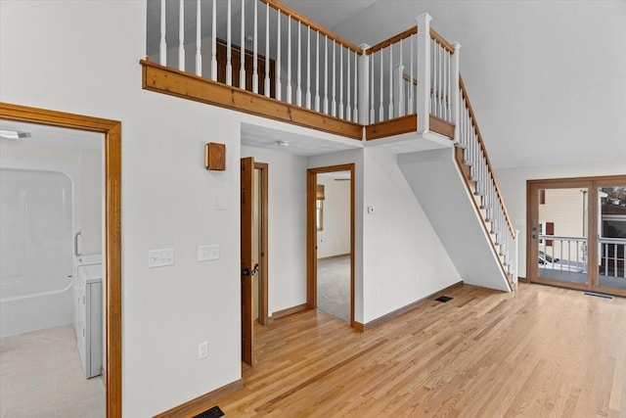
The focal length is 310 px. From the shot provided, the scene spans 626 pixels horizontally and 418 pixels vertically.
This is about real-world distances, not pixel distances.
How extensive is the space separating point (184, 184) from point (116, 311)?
0.95 metres

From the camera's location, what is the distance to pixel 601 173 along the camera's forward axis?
5.15m

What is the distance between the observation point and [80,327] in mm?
3152

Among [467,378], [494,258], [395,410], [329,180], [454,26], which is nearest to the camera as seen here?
[395,410]

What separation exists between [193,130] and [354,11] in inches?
134

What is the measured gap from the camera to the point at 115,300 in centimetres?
200

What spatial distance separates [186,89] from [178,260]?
4.15 ft

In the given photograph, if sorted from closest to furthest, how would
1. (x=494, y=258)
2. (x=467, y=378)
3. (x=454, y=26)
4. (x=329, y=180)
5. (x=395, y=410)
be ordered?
(x=395, y=410) → (x=467, y=378) → (x=454, y=26) → (x=494, y=258) → (x=329, y=180)

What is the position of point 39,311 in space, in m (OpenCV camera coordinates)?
(-3.44, 1.29, 3.87)

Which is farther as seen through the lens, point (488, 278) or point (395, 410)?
point (488, 278)

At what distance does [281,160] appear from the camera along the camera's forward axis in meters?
4.12

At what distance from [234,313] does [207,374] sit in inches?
19.0

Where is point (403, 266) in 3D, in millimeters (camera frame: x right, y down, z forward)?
(1313, 838, 4469)

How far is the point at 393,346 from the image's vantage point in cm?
341

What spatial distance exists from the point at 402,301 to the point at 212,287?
2981mm

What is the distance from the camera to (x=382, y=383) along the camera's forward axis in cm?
270

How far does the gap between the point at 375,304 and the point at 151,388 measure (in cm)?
263

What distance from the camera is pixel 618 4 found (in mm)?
2967

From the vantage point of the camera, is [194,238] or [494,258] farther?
[494,258]

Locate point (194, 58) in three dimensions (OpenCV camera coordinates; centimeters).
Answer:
(-168, -213, 435)

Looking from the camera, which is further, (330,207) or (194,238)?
(330,207)

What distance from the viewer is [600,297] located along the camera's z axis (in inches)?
200

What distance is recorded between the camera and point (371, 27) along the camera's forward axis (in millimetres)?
4539
